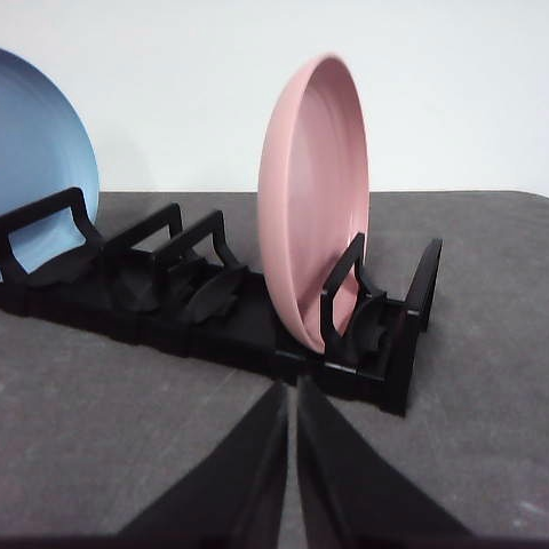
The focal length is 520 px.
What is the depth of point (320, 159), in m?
0.393
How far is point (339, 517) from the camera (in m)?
0.071
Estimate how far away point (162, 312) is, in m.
0.384
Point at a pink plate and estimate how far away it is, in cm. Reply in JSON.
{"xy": [315, 177], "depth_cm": 39.1}
